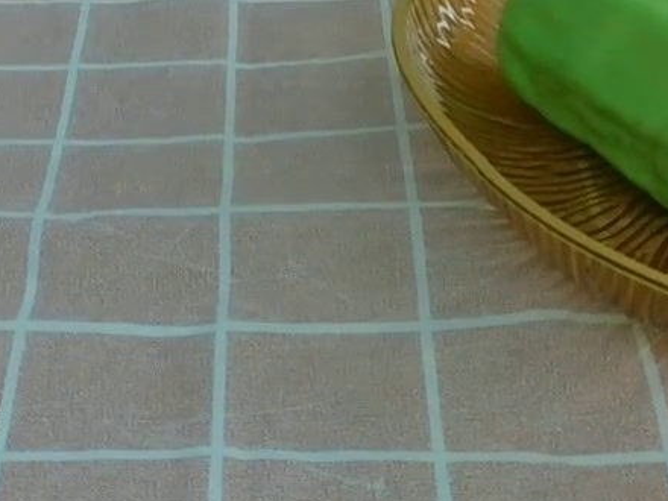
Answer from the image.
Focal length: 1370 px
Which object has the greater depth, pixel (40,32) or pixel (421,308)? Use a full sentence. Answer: Comparing pixel (421,308) and pixel (40,32), the more distant object is pixel (40,32).
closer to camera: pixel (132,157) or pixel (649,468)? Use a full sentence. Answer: Of pixel (649,468) and pixel (132,157), the one nearer the lens is pixel (649,468).
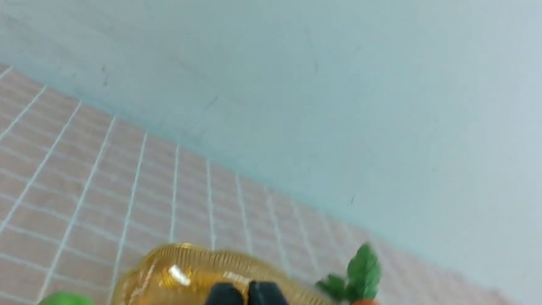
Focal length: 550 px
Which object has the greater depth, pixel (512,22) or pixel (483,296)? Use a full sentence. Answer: Comparing pixel (483,296) and pixel (512,22), the more distant object is pixel (483,296).
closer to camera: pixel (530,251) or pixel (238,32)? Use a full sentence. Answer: Of pixel (238,32) and pixel (530,251), the one nearer the lens is pixel (238,32).
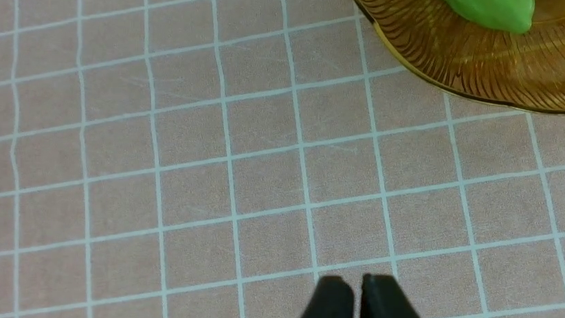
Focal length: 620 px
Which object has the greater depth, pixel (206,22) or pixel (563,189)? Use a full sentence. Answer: Comparing pixel (563,189) and pixel (206,22), the more distant object is pixel (206,22).
